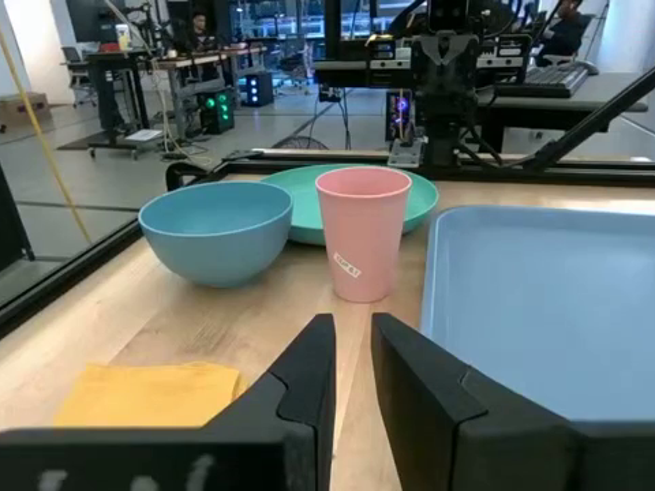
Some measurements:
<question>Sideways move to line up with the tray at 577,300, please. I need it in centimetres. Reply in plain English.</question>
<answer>To be in line with the tray at 577,300, the fingertips should slide 24 centimetres to the right.</answer>
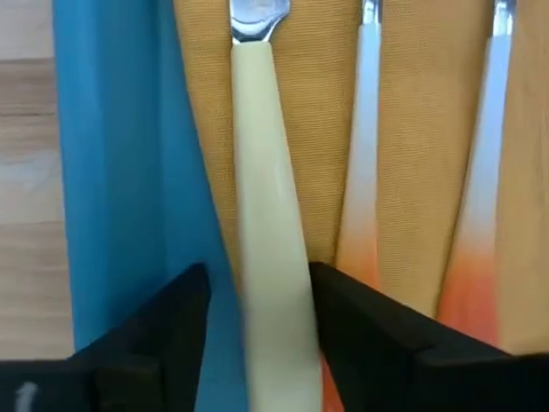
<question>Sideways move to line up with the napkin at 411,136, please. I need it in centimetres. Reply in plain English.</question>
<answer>To be in line with the napkin at 411,136, the fingertips should slide 4 centimetres to the right.</answer>
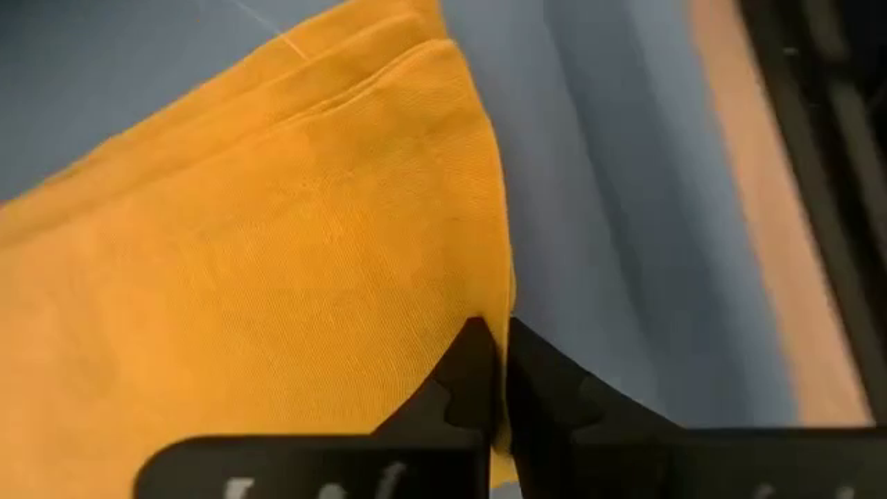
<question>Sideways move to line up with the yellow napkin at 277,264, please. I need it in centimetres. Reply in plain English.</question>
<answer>To be in line with the yellow napkin at 277,264, the fingertips should slide 5 centimetres to the left.</answer>
